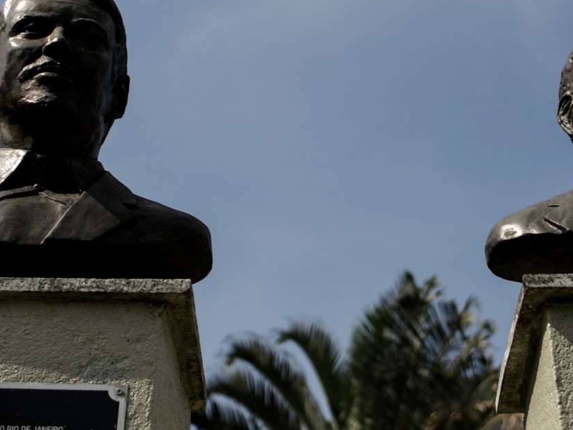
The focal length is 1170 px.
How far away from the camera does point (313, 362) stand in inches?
526

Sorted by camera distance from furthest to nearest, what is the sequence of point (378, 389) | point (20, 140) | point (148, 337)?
point (378, 389) > point (20, 140) > point (148, 337)

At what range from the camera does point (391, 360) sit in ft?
40.8

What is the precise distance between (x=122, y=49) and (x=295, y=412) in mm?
8445

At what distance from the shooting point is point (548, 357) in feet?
12.3

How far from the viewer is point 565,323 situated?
3710mm

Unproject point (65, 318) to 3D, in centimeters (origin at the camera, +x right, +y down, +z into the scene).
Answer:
(-71, 33, 383)

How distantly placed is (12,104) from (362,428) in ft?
27.2

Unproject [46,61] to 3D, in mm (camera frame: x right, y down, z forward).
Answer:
(-955, -612, 4758)

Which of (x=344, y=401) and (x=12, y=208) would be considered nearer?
(x=12, y=208)

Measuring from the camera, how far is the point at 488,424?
40.8 feet

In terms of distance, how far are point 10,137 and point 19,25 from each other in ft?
1.63

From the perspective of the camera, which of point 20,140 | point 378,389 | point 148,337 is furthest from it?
point 378,389

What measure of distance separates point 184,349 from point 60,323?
0.52 m

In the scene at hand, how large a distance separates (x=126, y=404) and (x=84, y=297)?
396 millimetres

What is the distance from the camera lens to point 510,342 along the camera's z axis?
13.4 feet

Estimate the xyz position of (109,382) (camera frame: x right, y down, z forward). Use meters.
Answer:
(-0.55, 0.52, 3.71)

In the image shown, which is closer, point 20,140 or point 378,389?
point 20,140

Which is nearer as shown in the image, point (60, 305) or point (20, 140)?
point (60, 305)

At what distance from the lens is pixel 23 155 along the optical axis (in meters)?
4.62

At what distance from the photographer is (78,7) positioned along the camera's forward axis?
496 cm

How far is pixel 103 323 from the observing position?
3.82m

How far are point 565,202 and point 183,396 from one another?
5.30 feet
